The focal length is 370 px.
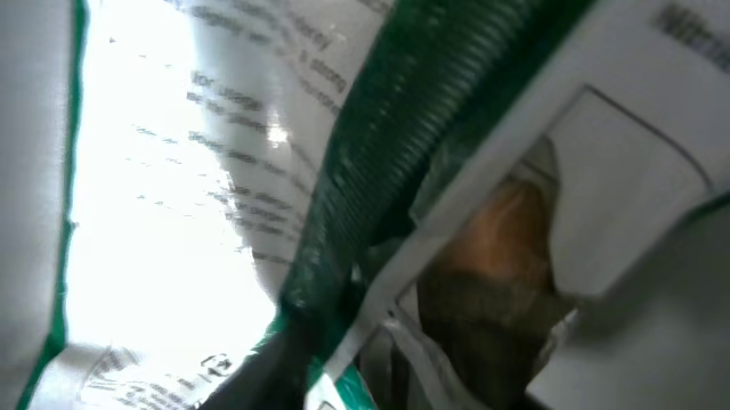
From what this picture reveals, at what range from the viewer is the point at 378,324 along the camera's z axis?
93mm

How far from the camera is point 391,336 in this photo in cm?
8.9
